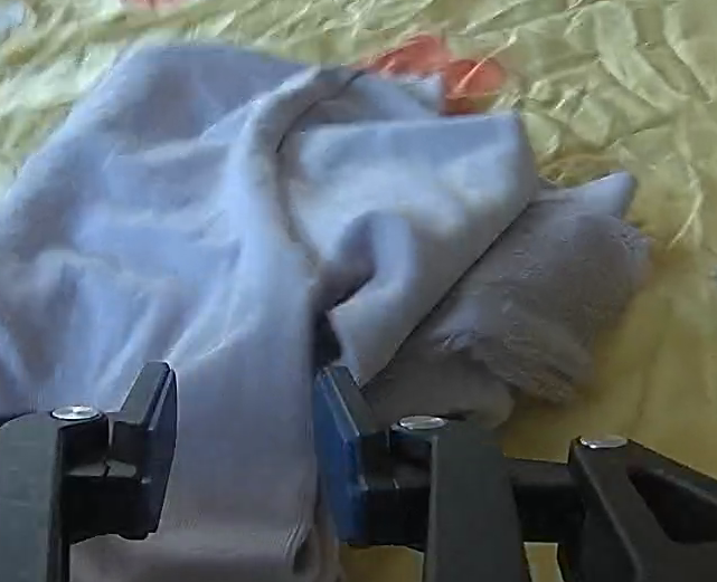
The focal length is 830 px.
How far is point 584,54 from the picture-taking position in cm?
36.6

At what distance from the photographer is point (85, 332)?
223mm

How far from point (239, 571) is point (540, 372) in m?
0.09

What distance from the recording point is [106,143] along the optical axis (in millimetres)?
295

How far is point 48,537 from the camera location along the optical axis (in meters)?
0.07

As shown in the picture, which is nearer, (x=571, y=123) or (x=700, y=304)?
(x=700, y=304)

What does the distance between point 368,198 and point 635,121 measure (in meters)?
0.14

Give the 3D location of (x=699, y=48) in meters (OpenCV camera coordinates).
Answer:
(0.160, -0.105, 0.349)

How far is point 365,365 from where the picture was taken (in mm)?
181

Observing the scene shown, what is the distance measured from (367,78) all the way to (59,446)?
0.834 ft

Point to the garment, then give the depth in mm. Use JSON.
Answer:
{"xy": [242, 221], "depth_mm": 233}

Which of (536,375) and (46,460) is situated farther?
(536,375)

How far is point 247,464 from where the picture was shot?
18.1 cm

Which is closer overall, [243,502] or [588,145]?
[243,502]

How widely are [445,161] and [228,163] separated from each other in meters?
0.07

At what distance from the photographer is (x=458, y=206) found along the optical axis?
0.718 ft

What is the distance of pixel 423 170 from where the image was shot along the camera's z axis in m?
0.25

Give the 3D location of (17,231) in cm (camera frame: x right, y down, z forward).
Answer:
(-11.1, -1.8, 25.7)
